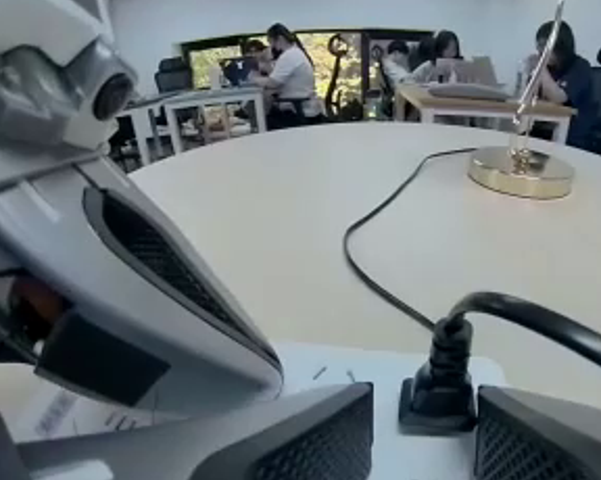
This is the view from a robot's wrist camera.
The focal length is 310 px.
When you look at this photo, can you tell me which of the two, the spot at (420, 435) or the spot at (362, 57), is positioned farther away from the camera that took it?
spot at (362, 57)
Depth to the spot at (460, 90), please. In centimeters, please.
106.4
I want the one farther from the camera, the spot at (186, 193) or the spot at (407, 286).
spot at (186, 193)
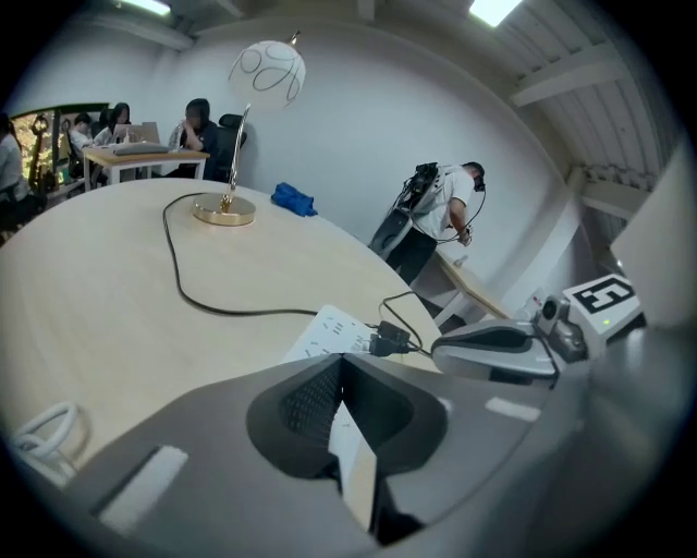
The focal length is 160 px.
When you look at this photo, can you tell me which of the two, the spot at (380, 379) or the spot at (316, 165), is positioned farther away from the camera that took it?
spot at (316, 165)
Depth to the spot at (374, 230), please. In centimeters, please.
157.4
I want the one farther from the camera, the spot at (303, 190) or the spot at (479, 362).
spot at (303, 190)
